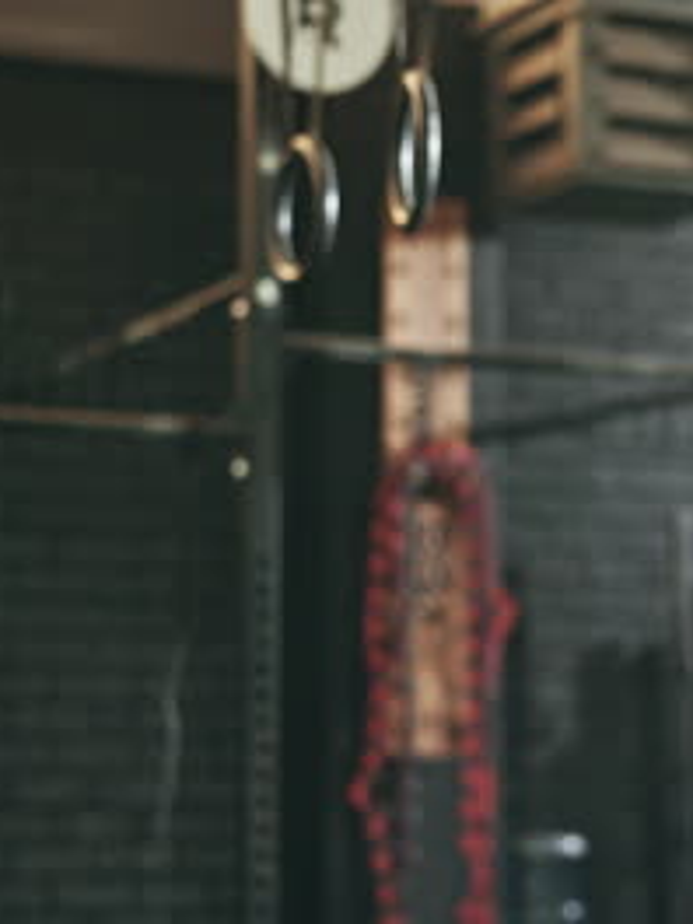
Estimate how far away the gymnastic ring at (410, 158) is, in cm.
400.4
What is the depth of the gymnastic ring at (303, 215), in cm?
398.6
